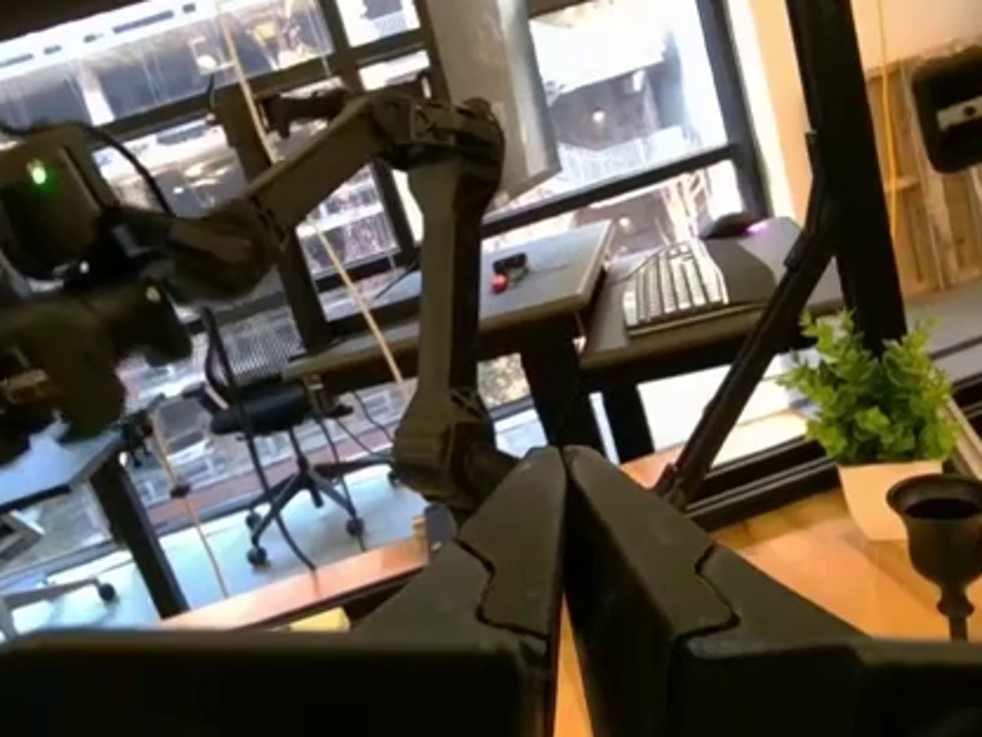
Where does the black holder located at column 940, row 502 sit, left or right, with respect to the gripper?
right
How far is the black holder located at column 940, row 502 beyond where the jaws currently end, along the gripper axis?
about 0.124m
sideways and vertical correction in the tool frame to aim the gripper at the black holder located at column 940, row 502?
right by 0.142m, down by 0.080m
